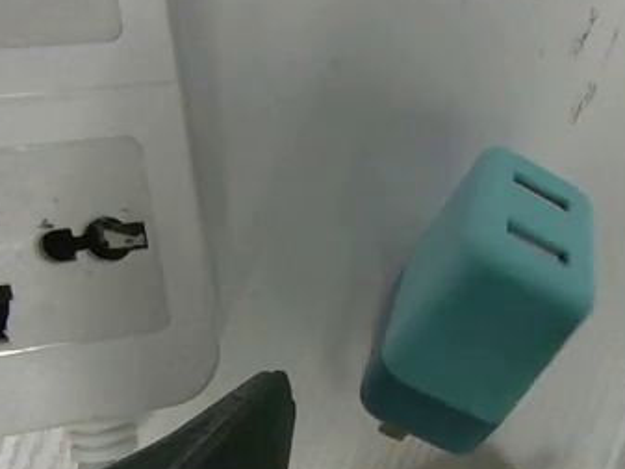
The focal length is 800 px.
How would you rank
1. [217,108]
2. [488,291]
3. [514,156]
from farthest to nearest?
[217,108], [514,156], [488,291]

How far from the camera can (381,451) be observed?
0.603ft

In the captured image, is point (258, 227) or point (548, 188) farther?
point (258, 227)

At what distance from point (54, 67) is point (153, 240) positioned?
0.106 ft

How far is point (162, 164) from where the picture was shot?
14.7 centimetres

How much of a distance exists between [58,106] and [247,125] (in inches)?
1.62

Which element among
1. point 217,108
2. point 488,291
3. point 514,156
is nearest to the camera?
point 488,291

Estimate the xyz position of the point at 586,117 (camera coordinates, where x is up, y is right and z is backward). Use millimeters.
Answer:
(28, 65, -184)

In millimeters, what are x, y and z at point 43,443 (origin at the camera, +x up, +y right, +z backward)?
(-43, -53, -172)

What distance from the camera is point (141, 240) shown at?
0.147 metres

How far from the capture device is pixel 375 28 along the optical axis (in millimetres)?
178

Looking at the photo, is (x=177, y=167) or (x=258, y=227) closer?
(x=177, y=167)

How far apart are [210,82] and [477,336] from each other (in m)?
0.084

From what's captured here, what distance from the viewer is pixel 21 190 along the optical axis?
5.76 inches

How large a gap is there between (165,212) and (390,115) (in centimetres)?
5.8

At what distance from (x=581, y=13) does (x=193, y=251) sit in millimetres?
105

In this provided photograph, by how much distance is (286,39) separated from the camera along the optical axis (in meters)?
0.176

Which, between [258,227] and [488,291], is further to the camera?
[258,227]

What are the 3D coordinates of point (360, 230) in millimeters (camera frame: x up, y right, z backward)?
(1, 11, -180)

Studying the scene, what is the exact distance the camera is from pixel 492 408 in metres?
0.126

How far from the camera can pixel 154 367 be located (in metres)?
0.148

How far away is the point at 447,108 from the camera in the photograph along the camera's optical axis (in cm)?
18.0

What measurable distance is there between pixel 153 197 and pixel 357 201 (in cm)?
4.9
